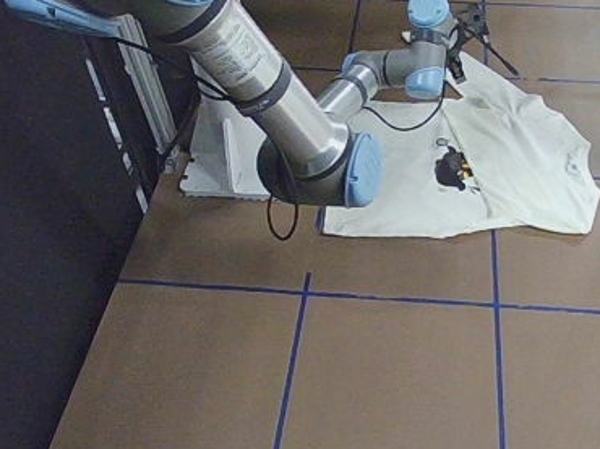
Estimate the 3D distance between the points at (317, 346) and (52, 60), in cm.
68.5
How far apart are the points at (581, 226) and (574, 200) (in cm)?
8.5
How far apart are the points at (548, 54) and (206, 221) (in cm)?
112.8
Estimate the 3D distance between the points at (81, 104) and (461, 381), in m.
0.894
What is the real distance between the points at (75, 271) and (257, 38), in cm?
69.0
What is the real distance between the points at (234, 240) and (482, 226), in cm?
55.8
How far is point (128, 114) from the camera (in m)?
1.342
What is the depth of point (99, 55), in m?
1.221
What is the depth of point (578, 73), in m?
1.712
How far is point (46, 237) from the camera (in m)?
1.067
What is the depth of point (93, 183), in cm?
120.9
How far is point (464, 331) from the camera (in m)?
1.198
